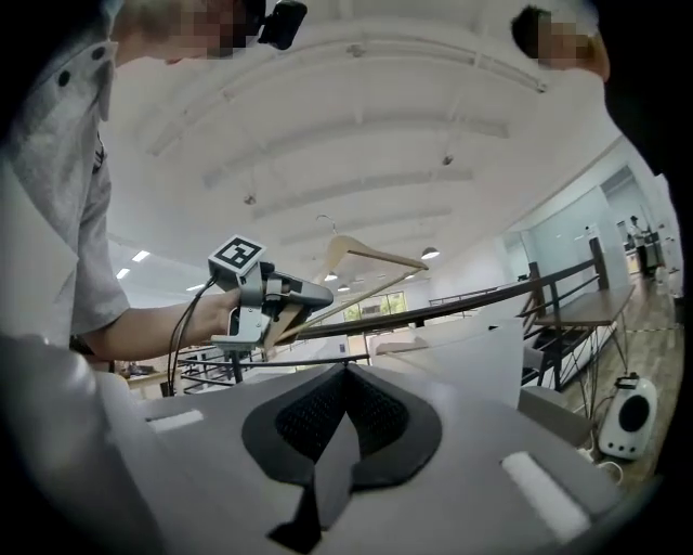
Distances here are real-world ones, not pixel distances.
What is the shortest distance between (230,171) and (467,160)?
473.0 cm

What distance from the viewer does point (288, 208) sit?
356.7 cm

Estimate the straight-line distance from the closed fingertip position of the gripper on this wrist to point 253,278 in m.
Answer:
0.16

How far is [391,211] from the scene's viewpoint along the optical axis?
4210mm

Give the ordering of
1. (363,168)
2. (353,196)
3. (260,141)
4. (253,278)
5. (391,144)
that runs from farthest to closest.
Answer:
(353,196) → (363,168) → (391,144) → (260,141) → (253,278)

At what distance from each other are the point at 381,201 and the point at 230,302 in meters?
4.29

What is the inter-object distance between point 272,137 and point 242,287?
2978mm

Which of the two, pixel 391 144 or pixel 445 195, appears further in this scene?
pixel 445 195

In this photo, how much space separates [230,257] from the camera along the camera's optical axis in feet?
0.66

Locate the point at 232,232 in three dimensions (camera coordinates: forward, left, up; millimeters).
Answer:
(3522, 2885, 1252)

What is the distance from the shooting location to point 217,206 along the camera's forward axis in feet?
9.06

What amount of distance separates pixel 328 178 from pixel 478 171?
3513mm

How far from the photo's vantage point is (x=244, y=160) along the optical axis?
2.12 metres

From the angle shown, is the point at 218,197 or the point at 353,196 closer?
the point at 218,197

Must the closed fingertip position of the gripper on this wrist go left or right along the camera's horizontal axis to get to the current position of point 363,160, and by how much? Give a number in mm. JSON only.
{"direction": "right", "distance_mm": 312}

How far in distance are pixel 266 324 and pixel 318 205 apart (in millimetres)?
4016

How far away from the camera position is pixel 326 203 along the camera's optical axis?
3660mm

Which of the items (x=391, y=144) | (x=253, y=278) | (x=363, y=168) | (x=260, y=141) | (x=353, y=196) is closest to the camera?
(x=253, y=278)

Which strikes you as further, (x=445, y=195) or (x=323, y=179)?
(x=445, y=195)

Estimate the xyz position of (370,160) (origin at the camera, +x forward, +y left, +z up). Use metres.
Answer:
(2.705, -0.452, 2.331)

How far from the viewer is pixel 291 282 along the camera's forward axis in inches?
9.32

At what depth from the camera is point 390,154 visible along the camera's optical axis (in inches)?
101.31

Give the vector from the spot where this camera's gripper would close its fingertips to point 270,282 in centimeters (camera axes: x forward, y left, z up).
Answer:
(11.6, 10.4, 5.3)

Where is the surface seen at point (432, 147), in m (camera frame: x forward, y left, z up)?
(2.394, -1.627, 2.566)

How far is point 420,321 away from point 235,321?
1008 mm

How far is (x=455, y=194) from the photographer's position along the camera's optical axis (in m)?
3.60
